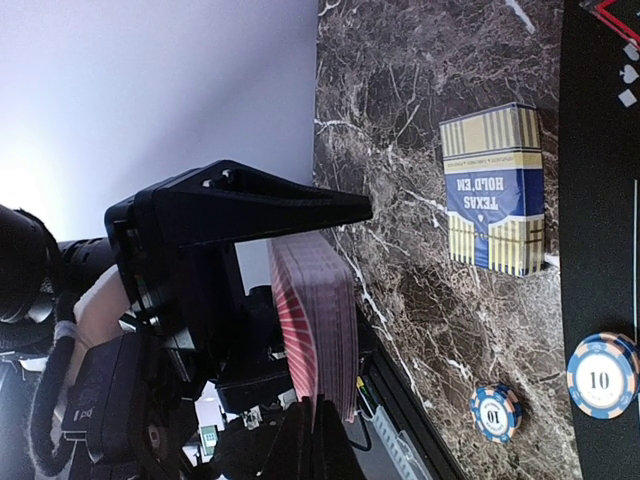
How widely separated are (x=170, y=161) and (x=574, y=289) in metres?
0.532

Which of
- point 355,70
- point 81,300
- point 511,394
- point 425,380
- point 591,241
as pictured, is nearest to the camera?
point 81,300

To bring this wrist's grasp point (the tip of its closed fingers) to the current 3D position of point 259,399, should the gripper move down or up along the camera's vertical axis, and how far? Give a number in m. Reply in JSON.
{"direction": "down", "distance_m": 0.022}

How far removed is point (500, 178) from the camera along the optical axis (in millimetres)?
161

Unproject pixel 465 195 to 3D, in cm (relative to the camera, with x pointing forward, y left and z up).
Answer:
(19.1, -9.3, 2.7)

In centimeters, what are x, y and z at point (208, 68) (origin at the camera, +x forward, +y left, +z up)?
(45.1, 15.2, 25.6)

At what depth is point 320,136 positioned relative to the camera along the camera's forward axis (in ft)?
1.585

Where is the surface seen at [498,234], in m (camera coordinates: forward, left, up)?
(0.168, -0.103, 0.003)

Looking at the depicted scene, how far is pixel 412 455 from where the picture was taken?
30.9 cm

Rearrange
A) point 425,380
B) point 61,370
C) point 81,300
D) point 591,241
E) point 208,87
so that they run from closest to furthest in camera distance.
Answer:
point 61,370, point 81,300, point 591,241, point 425,380, point 208,87

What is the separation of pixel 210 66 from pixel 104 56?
6.54 inches

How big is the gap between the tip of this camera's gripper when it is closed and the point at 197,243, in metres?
0.069

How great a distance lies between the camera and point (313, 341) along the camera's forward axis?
0.314 feet

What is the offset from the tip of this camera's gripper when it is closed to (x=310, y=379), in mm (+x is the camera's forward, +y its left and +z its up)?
(9, 0, 8)

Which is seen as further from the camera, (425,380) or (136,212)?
(425,380)

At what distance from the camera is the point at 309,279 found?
9.2cm

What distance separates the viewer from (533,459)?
0.160 meters

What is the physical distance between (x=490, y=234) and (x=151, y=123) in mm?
483

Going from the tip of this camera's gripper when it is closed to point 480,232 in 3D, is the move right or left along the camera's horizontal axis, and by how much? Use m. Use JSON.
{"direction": "right", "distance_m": 0.098}

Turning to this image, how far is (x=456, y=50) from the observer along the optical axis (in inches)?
7.67

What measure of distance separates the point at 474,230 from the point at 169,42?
0.472 meters

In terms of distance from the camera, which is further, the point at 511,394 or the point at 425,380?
the point at 425,380

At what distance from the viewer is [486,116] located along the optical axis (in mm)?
161

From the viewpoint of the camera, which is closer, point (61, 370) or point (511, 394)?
point (61, 370)

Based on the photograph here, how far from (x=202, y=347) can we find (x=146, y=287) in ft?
0.115

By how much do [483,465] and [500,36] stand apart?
0.994 feet

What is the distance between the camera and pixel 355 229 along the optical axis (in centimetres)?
41.0
